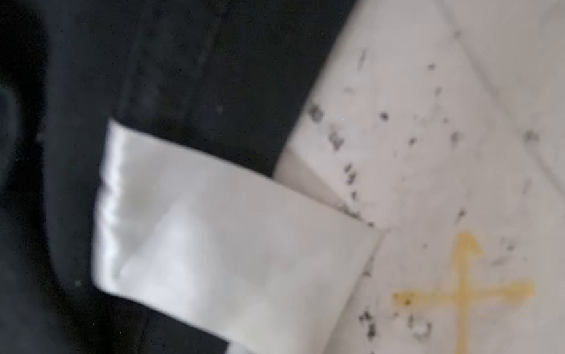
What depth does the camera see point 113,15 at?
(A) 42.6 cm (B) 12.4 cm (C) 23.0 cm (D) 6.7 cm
D
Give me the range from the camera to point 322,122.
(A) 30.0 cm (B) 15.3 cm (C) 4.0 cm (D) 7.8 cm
D
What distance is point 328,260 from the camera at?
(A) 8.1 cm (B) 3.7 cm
A
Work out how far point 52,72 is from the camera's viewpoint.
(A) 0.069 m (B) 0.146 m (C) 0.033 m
A
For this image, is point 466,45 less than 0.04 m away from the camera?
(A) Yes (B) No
B
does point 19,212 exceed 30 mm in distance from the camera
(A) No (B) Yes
B
